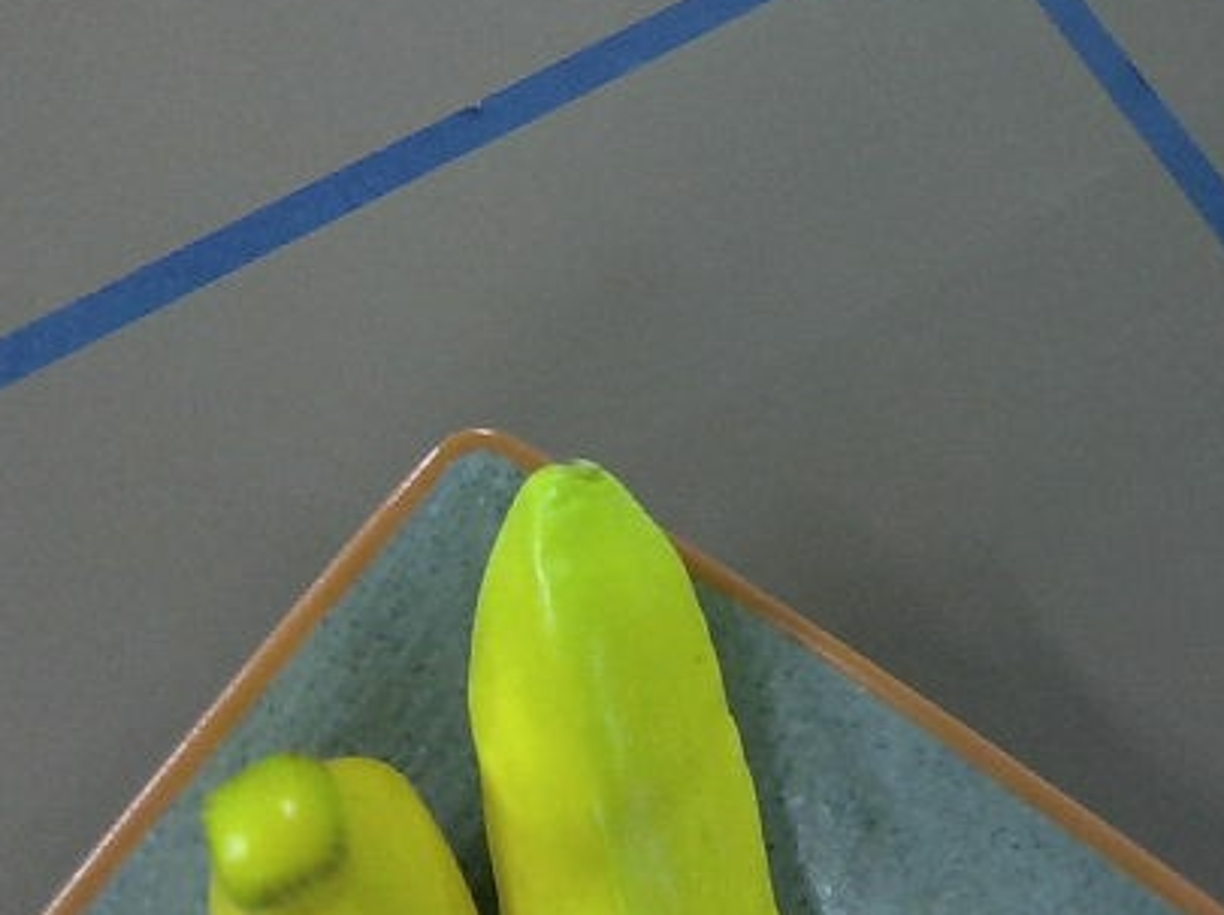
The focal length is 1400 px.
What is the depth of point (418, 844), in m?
0.187
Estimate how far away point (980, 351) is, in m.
0.309
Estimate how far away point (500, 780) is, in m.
0.198
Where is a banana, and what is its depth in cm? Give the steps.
Pixel: (621, 804)
Opposite edges: (481, 783), (735, 727)
Apparent size = √((735 − 481)² + (783 − 727)²) = 260 px
Actual size ≈ 3.7 cm
Depth = focal length × actual size / apparent size = 1400 × 3.7 / 260 = 19.9 cm
